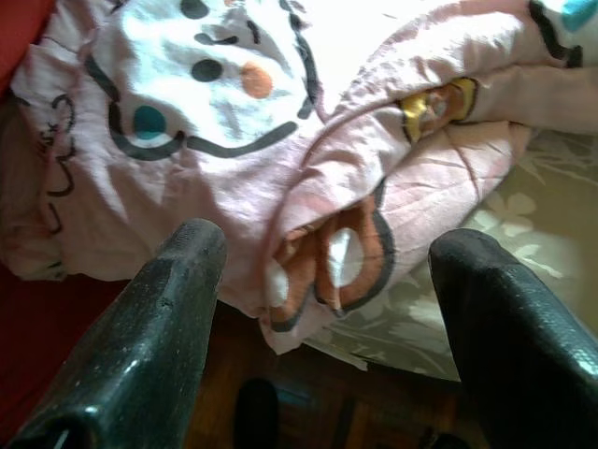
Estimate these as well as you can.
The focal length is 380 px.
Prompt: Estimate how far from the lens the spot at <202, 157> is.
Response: 26.9 cm

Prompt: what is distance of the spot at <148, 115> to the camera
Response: 27.2 cm

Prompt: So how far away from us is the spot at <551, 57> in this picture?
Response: 26.6 cm

